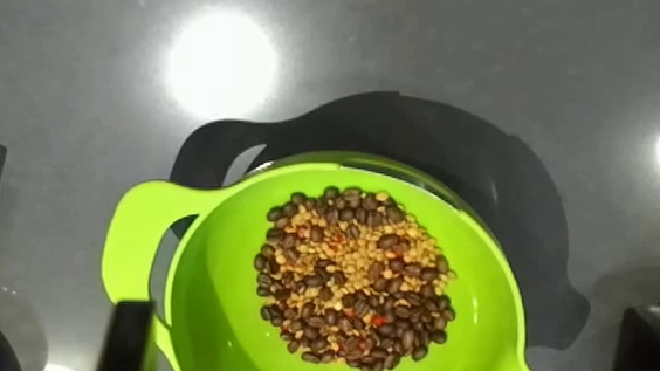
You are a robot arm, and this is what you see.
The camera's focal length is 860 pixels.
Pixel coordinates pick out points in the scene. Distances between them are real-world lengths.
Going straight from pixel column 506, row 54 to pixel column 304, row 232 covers 150 millimetres.
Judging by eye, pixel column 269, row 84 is 502 millimetres from the camera.
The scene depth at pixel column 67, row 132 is 522 millimetres.
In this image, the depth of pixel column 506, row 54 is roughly 485 millimetres.
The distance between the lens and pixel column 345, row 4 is 486 millimetres.
